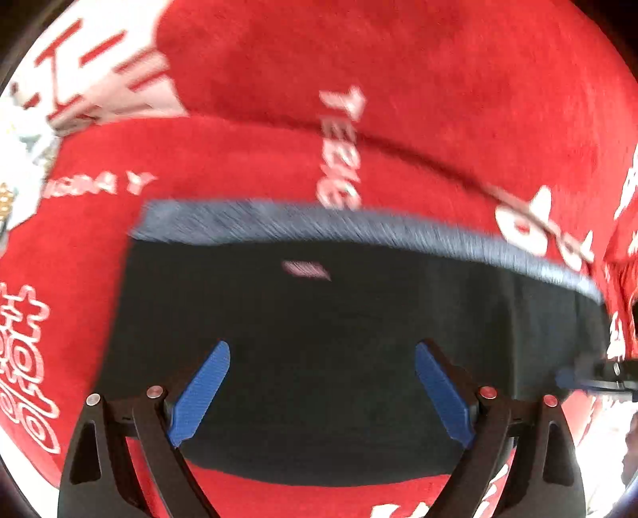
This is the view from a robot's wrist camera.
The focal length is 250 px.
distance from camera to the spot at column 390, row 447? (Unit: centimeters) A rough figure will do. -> 12 cm
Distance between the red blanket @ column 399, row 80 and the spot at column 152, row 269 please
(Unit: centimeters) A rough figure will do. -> 23 cm
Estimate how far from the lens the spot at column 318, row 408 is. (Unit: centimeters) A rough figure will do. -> 12 cm
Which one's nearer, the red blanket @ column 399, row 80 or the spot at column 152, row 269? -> the spot at column 152, row 269
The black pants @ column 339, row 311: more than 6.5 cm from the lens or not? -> yes
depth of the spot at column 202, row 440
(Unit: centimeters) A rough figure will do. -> 10 cm
